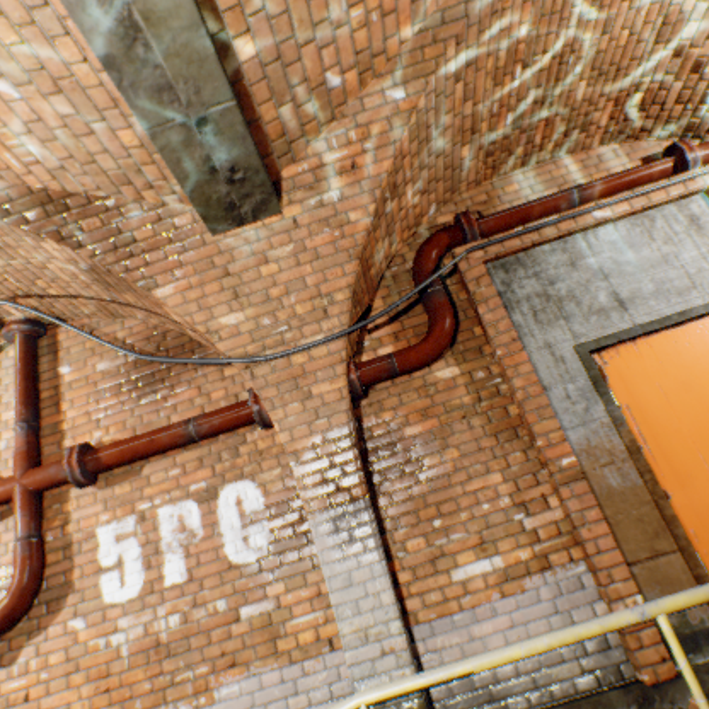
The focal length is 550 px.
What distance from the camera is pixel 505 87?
4.24 m

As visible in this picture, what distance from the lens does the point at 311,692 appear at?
381 centimetres

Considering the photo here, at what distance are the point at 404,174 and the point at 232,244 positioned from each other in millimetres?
1466

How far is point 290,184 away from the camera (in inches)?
157

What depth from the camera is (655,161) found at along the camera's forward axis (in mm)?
4894

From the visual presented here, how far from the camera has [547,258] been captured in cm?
473

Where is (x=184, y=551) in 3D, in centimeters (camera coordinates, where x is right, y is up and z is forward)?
(-133, -153, 429)

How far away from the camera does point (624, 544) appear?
3.82 metres

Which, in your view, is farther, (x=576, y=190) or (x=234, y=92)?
(x=576, y=190)

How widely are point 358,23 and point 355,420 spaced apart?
2840 millimetres

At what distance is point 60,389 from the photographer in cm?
501

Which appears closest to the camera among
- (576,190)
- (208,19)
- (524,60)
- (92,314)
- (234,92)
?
(208,19)

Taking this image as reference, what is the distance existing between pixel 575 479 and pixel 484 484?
2.09 ft

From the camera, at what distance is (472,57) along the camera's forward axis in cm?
383

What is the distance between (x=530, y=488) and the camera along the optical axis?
412 cm

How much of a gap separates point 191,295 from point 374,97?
2000 millimetres

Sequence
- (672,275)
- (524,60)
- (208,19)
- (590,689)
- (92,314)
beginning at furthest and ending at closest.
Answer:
(92,314) > (672,275) > (524,60) > (590,689) > (208,19)

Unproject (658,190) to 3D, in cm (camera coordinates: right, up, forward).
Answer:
(263, 143, 474)

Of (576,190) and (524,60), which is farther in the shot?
(576,190)

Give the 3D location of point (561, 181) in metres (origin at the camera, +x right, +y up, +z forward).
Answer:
(1.94, 1.63, 5.11)

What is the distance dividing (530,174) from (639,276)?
1.42 meters

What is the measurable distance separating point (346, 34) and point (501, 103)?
1647mm

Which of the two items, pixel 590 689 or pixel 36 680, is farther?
pixel 36 680
